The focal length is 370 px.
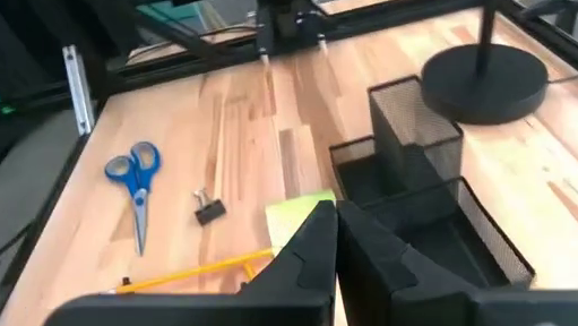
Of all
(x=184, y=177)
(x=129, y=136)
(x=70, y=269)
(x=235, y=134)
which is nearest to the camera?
(x=70, y=269)

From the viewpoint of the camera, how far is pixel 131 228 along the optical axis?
1.463 ft

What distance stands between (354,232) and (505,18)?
66.7 centimetres

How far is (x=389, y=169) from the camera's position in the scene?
0.377m

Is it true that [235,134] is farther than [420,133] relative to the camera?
Yes

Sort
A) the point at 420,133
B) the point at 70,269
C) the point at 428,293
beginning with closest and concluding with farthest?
the point at 428,293 → the point at 420,133 → the point at 70,269

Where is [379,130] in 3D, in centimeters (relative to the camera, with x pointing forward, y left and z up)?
(36.9, -9.2, 3.3)

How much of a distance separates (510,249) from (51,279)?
459 mm

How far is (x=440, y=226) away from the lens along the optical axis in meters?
0.349

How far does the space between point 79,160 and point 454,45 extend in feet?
2.008

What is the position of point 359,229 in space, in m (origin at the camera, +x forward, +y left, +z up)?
(0.084, -0.016, -0.015)

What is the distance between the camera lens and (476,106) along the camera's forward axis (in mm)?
424

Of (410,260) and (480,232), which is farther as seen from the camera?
(480,232)

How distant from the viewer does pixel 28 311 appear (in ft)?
1.292

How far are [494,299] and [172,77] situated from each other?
28.31 inches

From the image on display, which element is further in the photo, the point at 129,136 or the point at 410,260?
the point at 129,136

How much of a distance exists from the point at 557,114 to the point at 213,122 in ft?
1.499

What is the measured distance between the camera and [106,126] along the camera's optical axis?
62.9 cm

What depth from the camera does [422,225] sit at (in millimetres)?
351

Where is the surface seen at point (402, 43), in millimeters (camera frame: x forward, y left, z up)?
(612, -193, 203)

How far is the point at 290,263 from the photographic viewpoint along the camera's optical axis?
0.223 ft

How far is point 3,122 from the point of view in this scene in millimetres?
732

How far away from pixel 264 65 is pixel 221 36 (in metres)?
0.180
